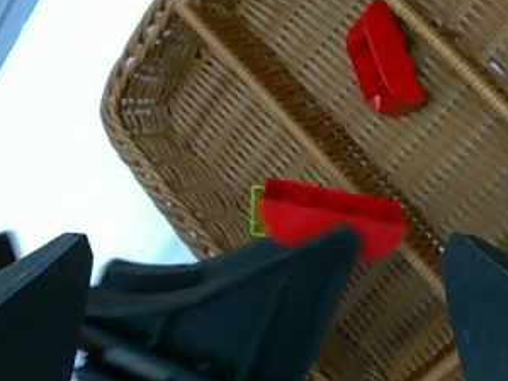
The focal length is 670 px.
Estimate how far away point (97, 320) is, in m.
0.262
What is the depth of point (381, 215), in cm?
28.6
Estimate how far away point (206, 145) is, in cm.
46.8
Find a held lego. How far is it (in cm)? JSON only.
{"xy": [333, 213], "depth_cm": 27.7}
